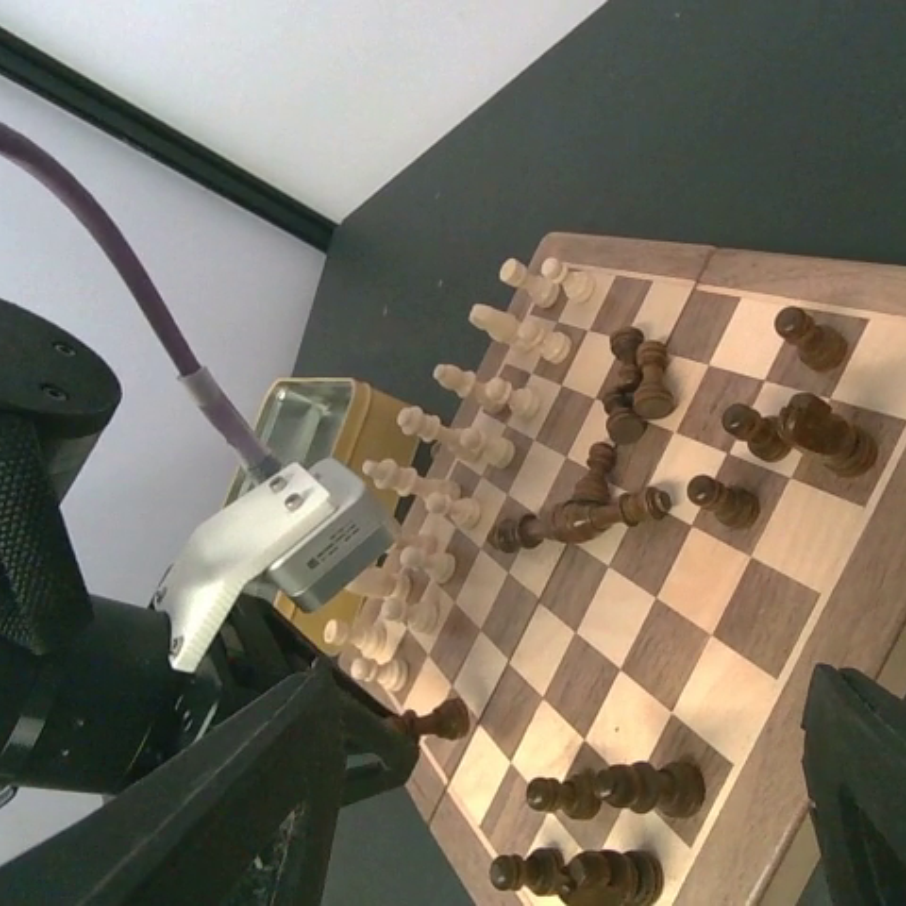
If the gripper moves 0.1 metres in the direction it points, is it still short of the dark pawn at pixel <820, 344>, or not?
Yes.
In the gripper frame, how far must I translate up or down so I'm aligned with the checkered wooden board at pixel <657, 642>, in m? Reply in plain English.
In the gripper frame, the vertical correction needed to align with the checkered wooden board at pixel <657, 642> is 0.110 metres down.
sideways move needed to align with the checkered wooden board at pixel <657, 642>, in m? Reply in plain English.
Maybe 0.034 metres to the right.
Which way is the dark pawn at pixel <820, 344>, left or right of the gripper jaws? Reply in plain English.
right
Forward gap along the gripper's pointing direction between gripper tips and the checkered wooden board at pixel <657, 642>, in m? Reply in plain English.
The checkered wooden board at pixel <657, 642> is 0.144 metres ahead.
